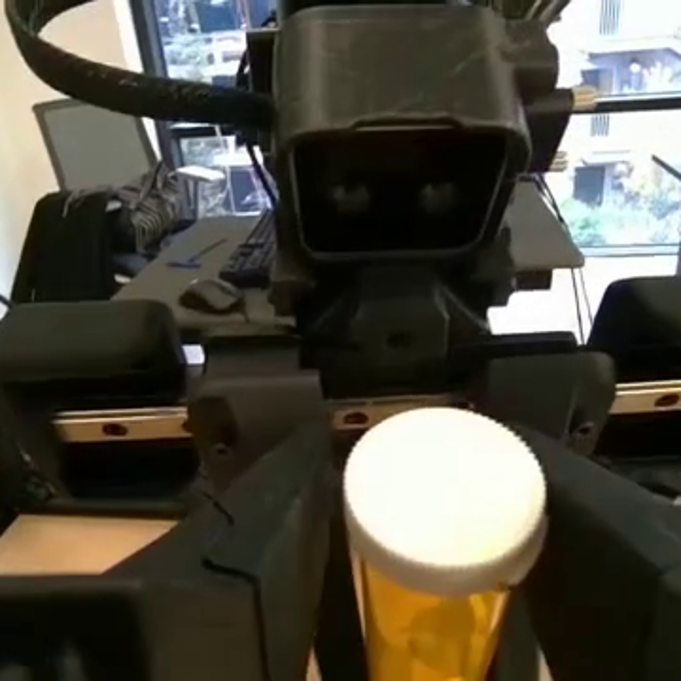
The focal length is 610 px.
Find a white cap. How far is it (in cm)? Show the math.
Position in the image: (445, 502)
Edge pixels: (345, 502), (543, 502)
Size in pixels = 543 - 345 = 198 px
True size ≈ 2.5 cm
Distance from the camera = focal length × true size / size in pixels = 610 × 2.5 / 198 = 7.7 cm
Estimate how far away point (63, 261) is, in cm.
220.8
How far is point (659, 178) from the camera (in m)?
3.274
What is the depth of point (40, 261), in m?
2.204
